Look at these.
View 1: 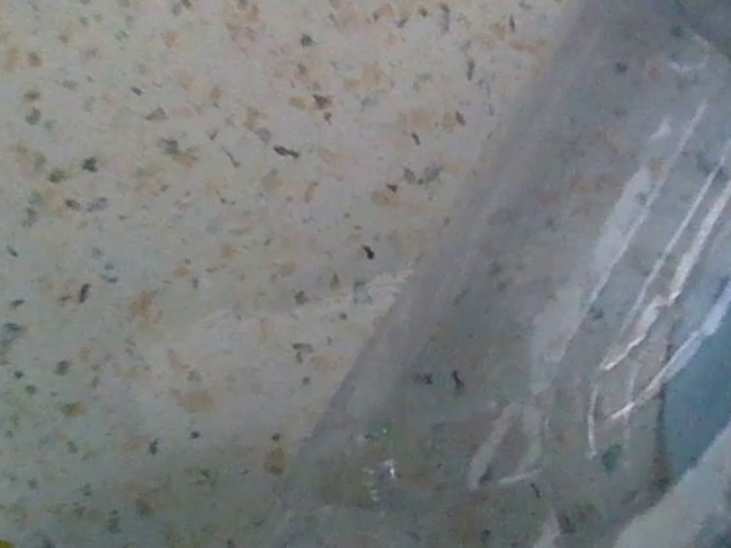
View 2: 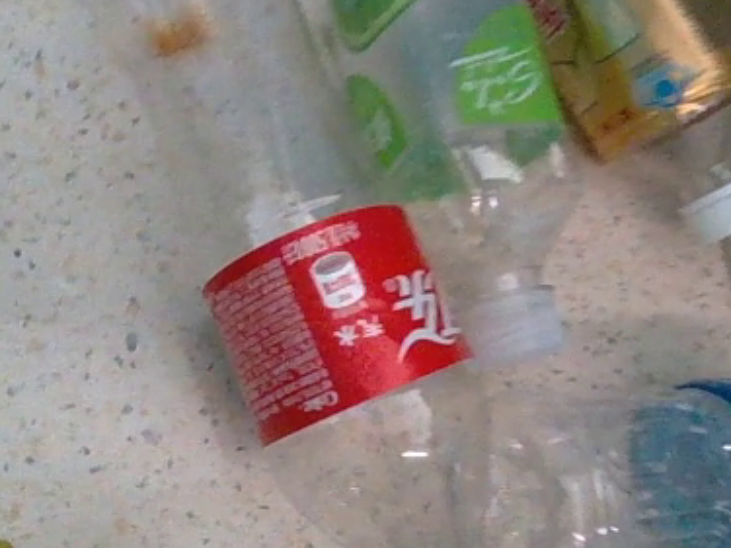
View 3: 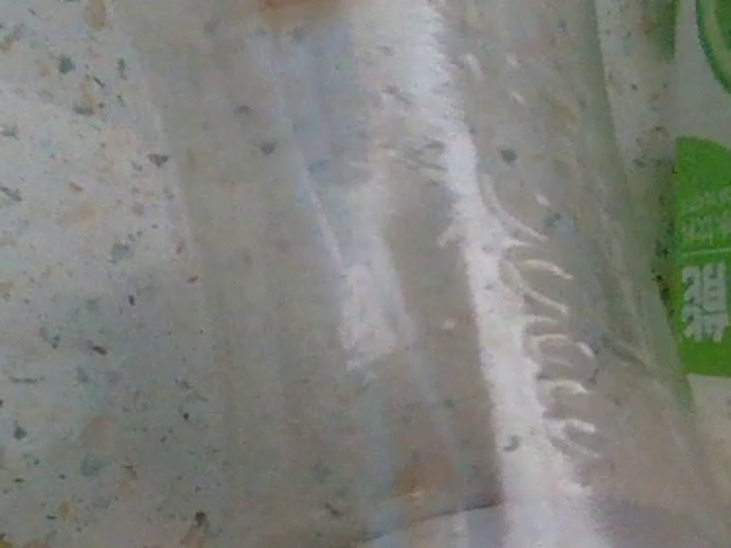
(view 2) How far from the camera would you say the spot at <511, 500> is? about 21 cm
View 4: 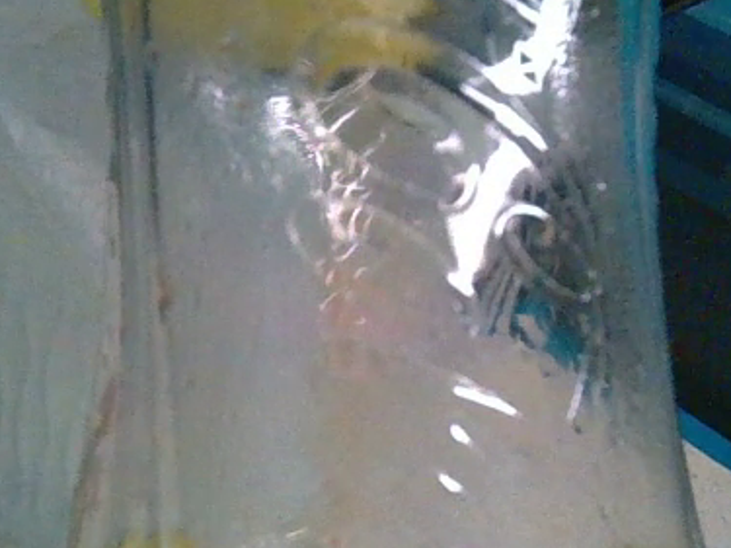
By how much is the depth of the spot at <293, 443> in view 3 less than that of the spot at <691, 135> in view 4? 51 cm
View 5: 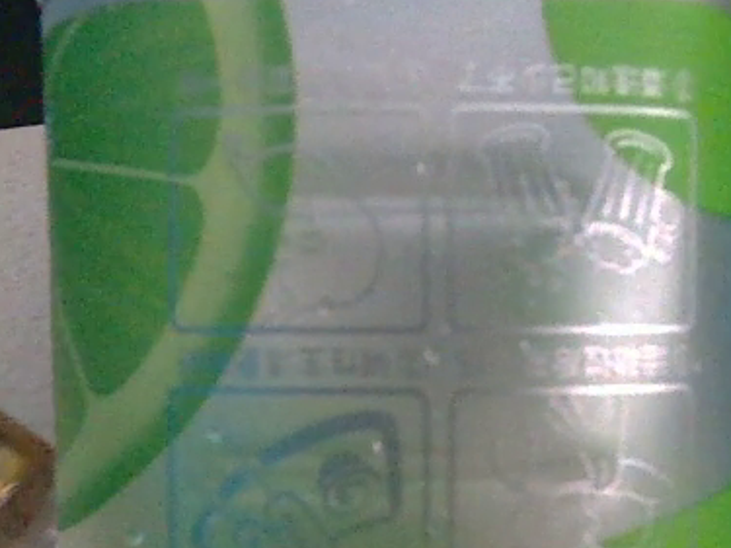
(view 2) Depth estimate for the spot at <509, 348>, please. about 22 cm
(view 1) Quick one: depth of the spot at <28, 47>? about 13 cm
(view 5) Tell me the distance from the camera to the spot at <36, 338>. about 45 cm
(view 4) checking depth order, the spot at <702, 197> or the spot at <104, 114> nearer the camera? the spot at <104, 114>
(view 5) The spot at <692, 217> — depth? about 5 cm
